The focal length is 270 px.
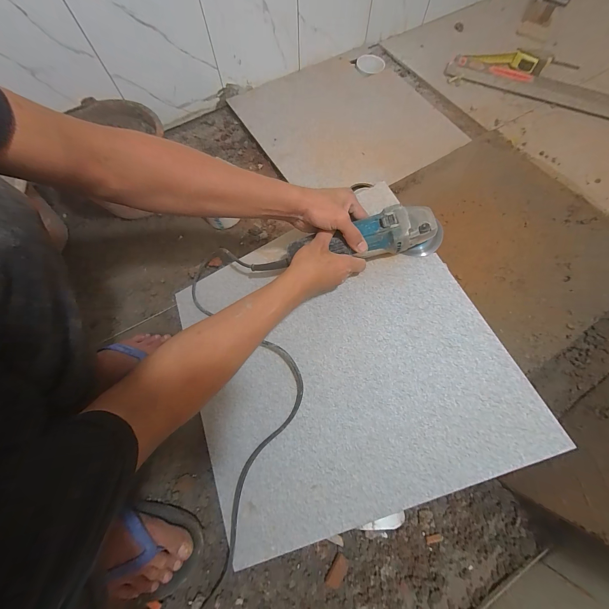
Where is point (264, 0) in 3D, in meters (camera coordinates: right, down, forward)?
(-0.097, -0.735, 0.644)

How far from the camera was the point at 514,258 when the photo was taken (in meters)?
0.58

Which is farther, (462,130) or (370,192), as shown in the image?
(462,130)

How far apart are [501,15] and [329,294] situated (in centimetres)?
126.9

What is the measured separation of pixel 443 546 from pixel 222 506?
367mm

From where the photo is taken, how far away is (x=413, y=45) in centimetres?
87.8

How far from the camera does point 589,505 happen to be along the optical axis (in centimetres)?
34.9

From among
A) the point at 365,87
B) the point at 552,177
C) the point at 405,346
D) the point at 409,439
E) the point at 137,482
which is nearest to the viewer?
the point at 409,439

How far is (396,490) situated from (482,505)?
207mm

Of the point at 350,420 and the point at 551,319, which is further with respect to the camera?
the point at 551,319

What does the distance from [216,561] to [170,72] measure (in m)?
1.04

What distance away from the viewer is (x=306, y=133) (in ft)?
2.40

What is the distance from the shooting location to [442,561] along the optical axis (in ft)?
1.41

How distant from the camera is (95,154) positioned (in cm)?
28.5

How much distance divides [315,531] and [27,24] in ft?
3.31

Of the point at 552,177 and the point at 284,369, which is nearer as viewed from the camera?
the point at 284,369

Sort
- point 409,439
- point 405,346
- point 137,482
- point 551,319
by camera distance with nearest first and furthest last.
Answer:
point 409,439 → point 405,346 → point 137,482 → point 551,319

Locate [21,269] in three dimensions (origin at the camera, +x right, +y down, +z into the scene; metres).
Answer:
(-0.244, -0.030, 0.231)

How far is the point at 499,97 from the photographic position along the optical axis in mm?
802

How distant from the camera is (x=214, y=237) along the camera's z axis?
2.137ft

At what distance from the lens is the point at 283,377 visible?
1.515 ft

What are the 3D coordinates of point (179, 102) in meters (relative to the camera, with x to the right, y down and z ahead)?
(-0.340, -0.550, 0.726)

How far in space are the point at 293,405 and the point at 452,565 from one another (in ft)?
1.18
